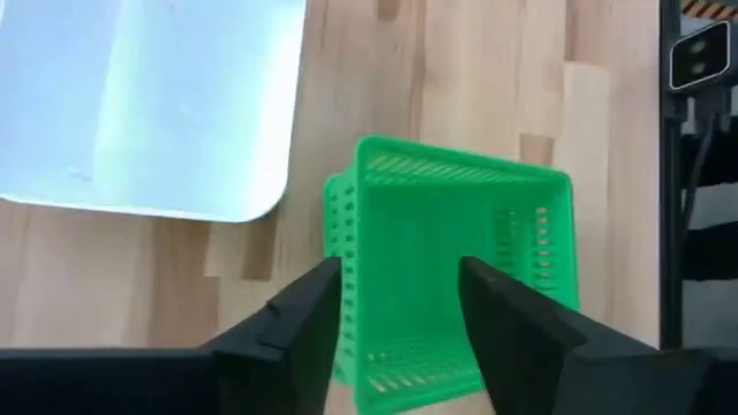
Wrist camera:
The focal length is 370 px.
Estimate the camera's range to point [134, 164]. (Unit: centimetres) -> 25.6 centimetres
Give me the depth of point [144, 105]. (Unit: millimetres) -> 260 millimetres
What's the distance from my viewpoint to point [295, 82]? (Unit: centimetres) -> 27.9 centimetres
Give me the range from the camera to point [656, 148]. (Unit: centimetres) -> 33.6 centimetres
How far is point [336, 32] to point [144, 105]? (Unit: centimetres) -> 15.0 centimetres
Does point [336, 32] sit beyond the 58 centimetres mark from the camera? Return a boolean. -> false
